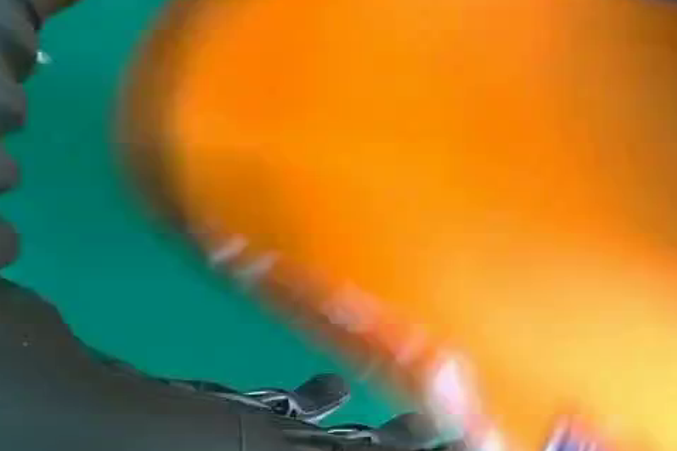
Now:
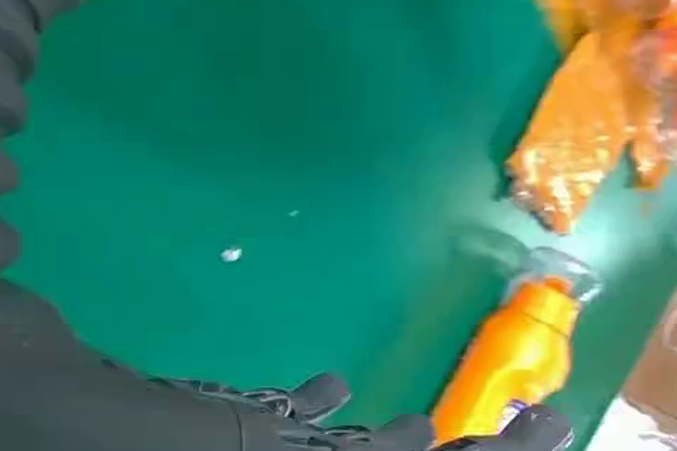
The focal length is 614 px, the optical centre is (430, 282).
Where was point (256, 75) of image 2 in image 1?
[192, 308]
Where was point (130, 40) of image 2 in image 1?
[46, 258]
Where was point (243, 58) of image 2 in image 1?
[181, 291]
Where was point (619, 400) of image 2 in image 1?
out of view
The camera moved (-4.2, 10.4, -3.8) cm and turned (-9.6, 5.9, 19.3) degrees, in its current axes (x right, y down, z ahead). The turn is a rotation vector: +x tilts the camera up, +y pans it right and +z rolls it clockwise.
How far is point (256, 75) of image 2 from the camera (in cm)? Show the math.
In image 1: (192, 308)
Lens distortion: small
With the camera's turn undone = (192, 308) rotated by (9.6, -5.9, -19.3) degrees = (124, 297)
Shift in y = 297 − 75 = 222 px
Pixels from centre = 297 − 282 = 15 px
Depth = (focal length × move down − pixels from centre × move ahead) ÷ shift = (614 × 10.4 − 15 × (-3.8)) ÷ 222 = (6385.6 − (-57)) ÷ 222 = 6442.6 ÷ 222 = 29.0 cm
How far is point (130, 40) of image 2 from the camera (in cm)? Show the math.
In image 1: (46, 258)
Lens distortion: small
With the camera's turn undone = (46, 258) rotated by (9.6, -5.9, -19.3) degrees = (-51, 301)
Shift in y = 301 − 40 = 261 px
Pixels from centre = 301 − 282 = 19 px
Depth = (focal length × move down − pixels from centre × move ahead) ÷ shift = (614 × 10.4 − 19 × (-3.8)) ÷ 261 = (6385.6 − (-72.2)) ÷ 261 = 6457.8 ÷ 261 = 24.7 cm
